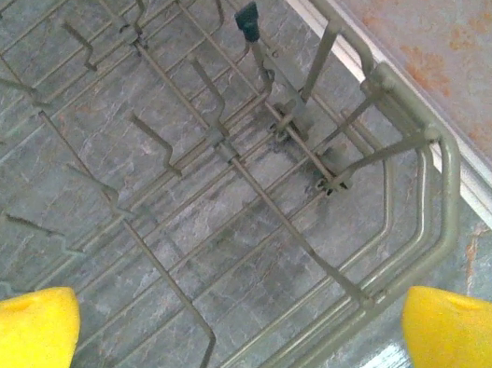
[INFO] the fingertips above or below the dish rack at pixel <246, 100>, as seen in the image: below
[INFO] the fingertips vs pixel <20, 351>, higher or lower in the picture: higher
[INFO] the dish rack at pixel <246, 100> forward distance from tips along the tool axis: 22.3 cm
